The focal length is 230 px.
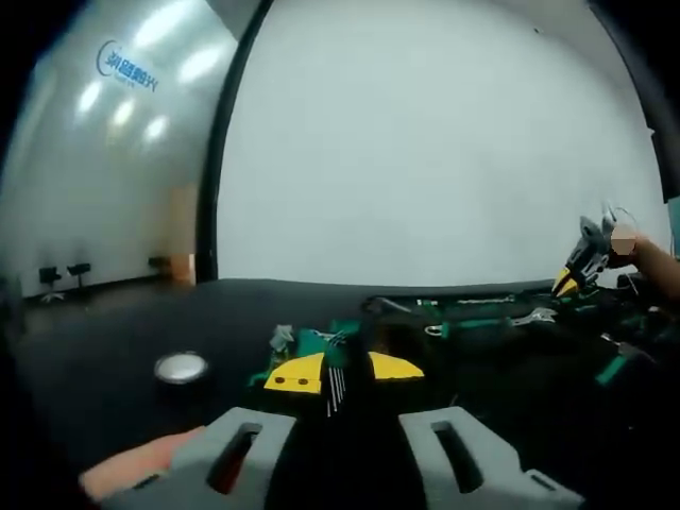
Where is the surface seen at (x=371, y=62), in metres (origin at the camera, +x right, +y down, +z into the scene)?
(0.096, -0.675, 0.569)

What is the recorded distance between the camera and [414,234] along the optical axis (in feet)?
1.961

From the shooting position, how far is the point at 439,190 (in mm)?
582

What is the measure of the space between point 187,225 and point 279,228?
303 mm

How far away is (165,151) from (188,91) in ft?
0.716

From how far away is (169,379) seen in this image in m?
0.113

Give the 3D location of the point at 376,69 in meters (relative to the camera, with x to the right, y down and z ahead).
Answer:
(0.111, -0.632, 0.570)

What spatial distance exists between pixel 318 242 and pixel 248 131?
1.505ft

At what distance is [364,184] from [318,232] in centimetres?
18.7

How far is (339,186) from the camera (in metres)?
0.611

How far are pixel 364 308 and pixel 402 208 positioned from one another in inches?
15.27

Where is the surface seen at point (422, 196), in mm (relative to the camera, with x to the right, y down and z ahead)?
(219, -164, 588)

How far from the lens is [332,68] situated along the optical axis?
1.920 feet

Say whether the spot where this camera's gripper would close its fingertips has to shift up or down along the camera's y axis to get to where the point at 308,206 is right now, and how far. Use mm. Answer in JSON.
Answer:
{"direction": "up", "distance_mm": 187}

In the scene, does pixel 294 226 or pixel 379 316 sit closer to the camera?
pixel 379 316

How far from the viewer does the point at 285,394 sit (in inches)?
2.67

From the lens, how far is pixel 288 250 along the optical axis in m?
0.638

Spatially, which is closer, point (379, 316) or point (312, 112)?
point (379, 316)

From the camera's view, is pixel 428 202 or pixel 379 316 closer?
pixel 379 316

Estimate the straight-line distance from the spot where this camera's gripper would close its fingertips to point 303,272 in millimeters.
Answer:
525

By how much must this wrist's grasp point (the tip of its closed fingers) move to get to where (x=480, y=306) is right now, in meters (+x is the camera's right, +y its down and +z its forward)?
(0.196, 0.022, 0.146)

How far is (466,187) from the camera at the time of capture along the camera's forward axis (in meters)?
0.571

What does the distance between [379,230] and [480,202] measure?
32.3 centimetres

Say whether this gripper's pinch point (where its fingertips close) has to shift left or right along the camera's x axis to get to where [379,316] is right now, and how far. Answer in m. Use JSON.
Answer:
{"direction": "right", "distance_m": 0.045}

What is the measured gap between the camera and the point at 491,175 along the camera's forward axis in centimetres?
55.7
